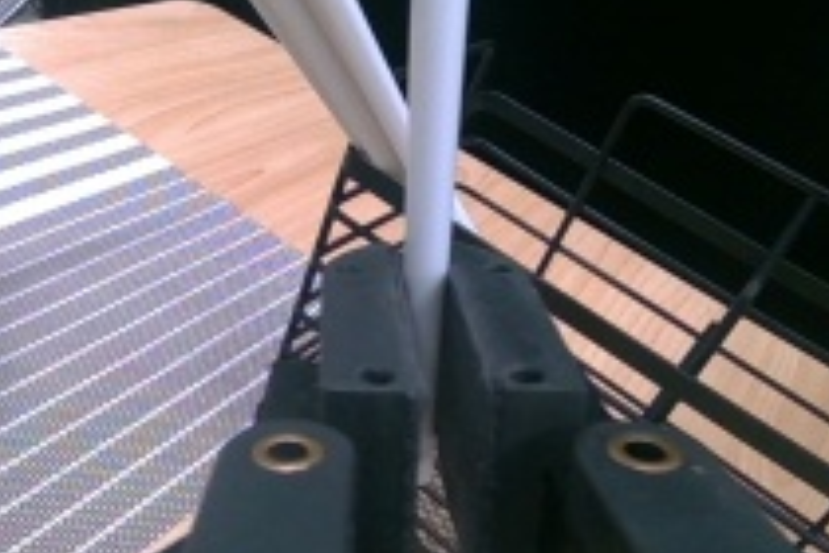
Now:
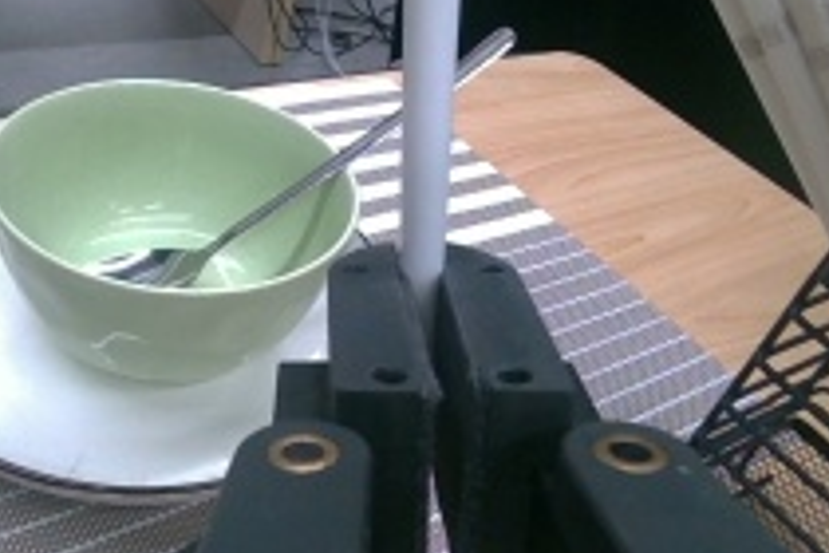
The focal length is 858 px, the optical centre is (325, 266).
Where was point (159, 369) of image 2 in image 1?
out of view
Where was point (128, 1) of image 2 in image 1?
out of view
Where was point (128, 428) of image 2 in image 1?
out of view
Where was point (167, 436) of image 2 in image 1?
out of view
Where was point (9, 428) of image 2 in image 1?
out of view
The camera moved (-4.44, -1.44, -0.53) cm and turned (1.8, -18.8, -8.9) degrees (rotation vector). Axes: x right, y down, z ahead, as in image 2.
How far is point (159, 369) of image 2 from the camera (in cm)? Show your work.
Match in image 1: out of view, so can't triangulate
Estimated depth: about 27.2 cm
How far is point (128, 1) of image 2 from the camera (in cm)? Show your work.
Match in image 1: out of view, so can't triangulate
Estimated depth: about 183.5 cm
